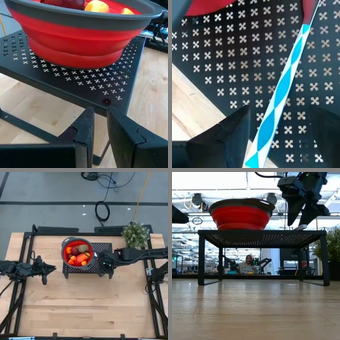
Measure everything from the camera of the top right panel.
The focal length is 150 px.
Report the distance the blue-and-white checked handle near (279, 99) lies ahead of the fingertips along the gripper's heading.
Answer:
About 13 mm along the axis.
